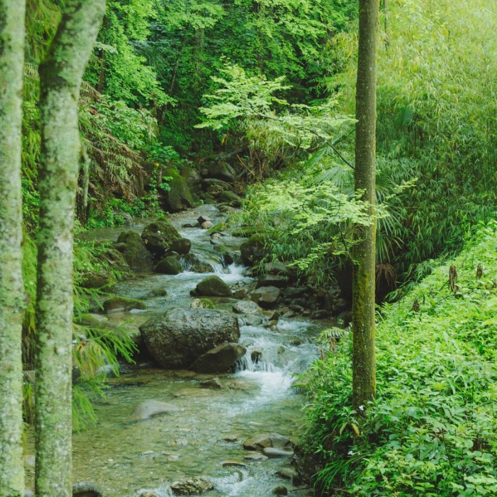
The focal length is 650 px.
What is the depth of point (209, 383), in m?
10.211
